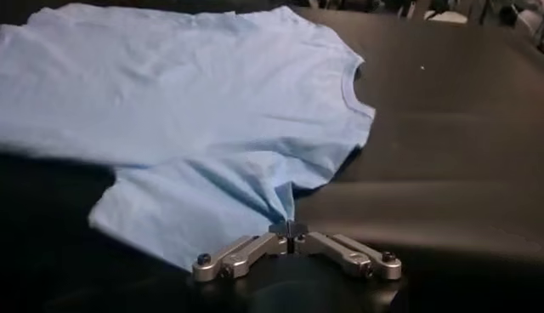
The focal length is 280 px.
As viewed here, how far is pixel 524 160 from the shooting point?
0.313 metres

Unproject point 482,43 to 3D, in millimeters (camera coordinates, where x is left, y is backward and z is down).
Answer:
(-404, -536, -226)

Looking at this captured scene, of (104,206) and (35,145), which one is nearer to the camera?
(104,206)

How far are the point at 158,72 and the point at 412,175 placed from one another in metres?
0.341

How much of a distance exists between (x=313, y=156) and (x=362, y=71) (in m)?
0.221

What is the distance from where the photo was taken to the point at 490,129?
0.349 metres

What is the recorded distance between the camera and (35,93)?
338 millimetres

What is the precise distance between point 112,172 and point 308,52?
0.326m

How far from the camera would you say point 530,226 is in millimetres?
252

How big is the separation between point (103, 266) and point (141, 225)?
0.138 feet

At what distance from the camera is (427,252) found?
0.756ft

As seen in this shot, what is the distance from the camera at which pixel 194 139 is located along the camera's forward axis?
305 mm

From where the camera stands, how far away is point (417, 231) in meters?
0.243

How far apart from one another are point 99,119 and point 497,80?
0.573 m

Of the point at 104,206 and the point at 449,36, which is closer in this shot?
the point at 104,206

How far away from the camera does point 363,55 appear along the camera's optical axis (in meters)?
0.478

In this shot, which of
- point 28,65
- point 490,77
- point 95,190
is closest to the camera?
point 95,190

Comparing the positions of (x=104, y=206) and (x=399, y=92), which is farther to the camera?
(x=399, y=92)

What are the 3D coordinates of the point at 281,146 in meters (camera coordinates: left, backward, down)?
(-0.009, -0.303, -0.015)

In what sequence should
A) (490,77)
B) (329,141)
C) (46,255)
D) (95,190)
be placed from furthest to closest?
(490,77), (329,141), (95,190), (46,255)

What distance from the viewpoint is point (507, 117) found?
37.0cm

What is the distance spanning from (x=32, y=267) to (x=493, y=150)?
46.4 cm

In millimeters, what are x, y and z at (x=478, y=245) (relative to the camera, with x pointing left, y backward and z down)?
(-175, -237, 72)
